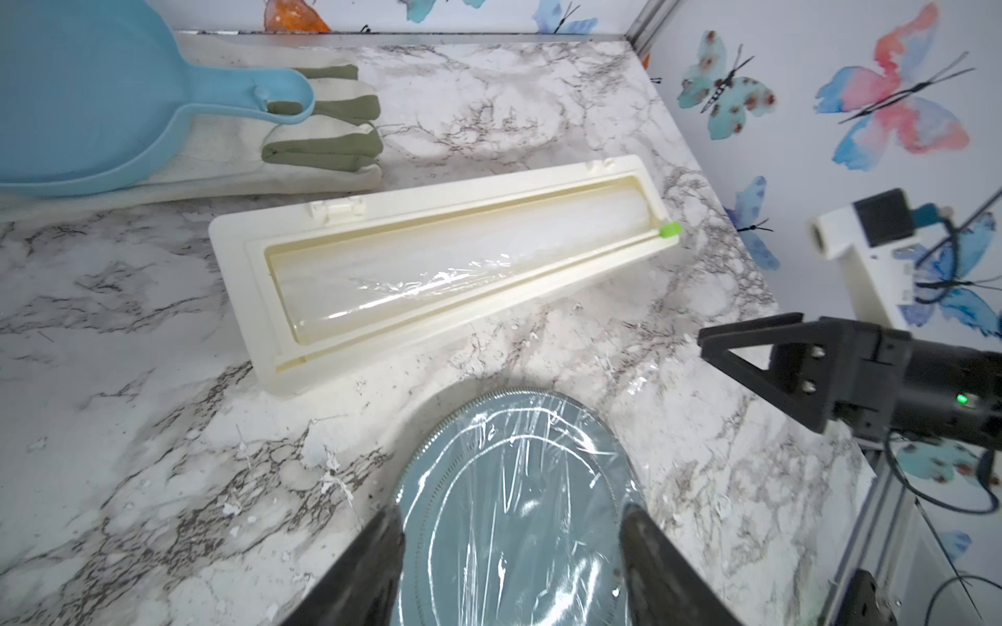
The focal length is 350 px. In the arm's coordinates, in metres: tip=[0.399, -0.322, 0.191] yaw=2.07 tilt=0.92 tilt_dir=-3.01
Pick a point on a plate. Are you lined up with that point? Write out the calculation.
Plate: at (433, 488)
Going straight down, the gripper lands at: (398, 486)
Offset right in the image: about 0.025 m
Offset up in the image: about -0.001 m
Image right, in the arm's axes = (cos(yaw), sin(yaw)) = (cos(2.07), sin(2.07)) = (-0.479, 0.878)
Image up, in the arm's axes = (-sin(yaw), cos(yaw)) = (-0.878, -0.479)
Move = offset right * image right + offset up * image up = 0.025 * (-0.479, 0.878) + (-0.001) * (-0.878, -0.479) = (-0.011, 0.022) m
Goal = tip + move = (0.399, -0.322) + (-0.011, 0.022) = (0.388, -0.300) m
Length of the move = sqrt((-0.011)^2 + 0.022^2) = 0.025 m
Lined up (within 0.02 m)? 0.025 >= 0.02, so no
